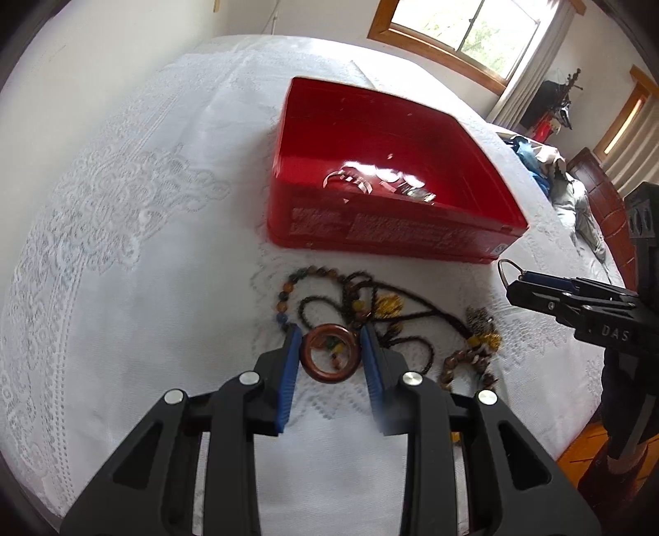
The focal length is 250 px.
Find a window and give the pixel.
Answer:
(465, 29)

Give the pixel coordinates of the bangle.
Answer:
[508,264]

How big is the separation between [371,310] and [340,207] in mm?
78

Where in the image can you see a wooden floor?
(589, 445)

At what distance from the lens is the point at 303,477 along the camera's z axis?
12.1cm

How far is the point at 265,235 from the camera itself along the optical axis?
205mm

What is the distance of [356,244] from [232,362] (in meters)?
0.129

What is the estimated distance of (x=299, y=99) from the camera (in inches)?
10.79

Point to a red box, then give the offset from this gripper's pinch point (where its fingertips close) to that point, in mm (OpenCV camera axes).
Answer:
(412, 230), offset (64, -67, 61)

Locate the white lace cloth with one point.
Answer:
(123, 247)

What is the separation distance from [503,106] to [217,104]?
8.692 ft

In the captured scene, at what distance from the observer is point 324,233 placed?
0.621 ft

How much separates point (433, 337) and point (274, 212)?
0.513 ft

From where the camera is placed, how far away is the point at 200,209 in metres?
0.204

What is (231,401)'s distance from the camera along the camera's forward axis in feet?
0.213

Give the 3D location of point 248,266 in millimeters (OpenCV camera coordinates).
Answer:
(-62, -4, 187)

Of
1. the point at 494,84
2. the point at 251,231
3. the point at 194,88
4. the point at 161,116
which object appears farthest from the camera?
the point at 494,84

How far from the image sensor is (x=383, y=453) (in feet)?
0.453

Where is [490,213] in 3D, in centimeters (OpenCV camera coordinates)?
(19.4, -7.0, 25.7)

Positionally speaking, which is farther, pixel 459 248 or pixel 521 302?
pixel 459 248

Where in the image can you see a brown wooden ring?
(328,353)

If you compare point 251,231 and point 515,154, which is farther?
point 515,154

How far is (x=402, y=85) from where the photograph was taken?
0.534m
